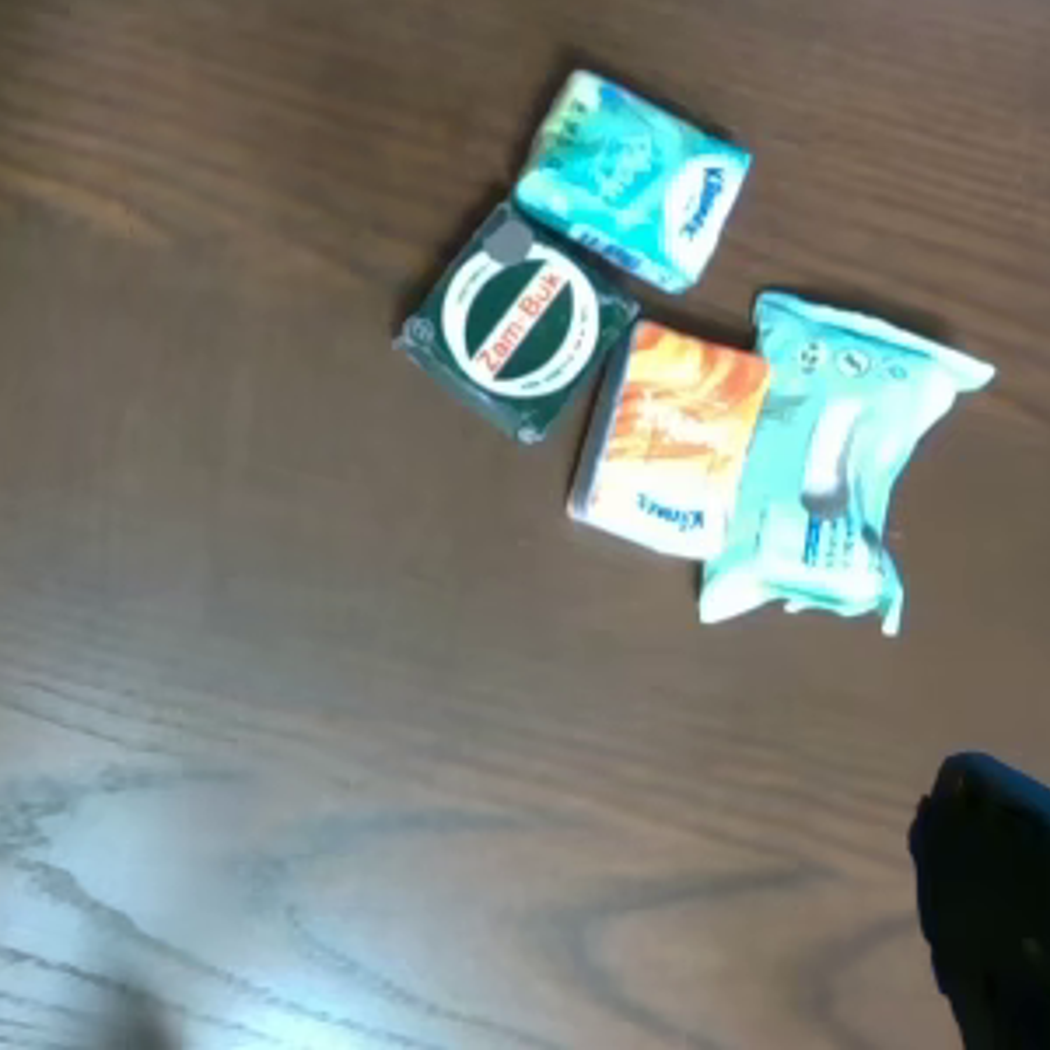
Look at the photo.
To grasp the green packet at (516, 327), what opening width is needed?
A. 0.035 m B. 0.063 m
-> B.
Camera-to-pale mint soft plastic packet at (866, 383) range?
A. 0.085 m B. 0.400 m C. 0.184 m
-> B.
